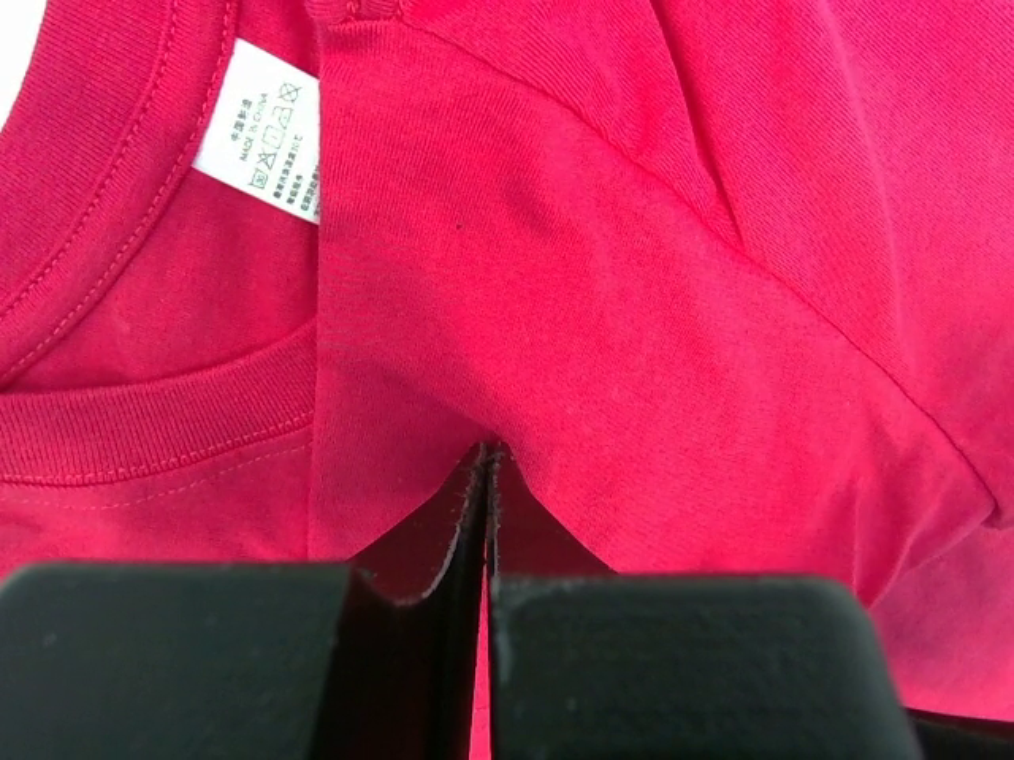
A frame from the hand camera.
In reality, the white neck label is 2 cm wide.
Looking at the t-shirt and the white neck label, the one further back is the t-shirt.
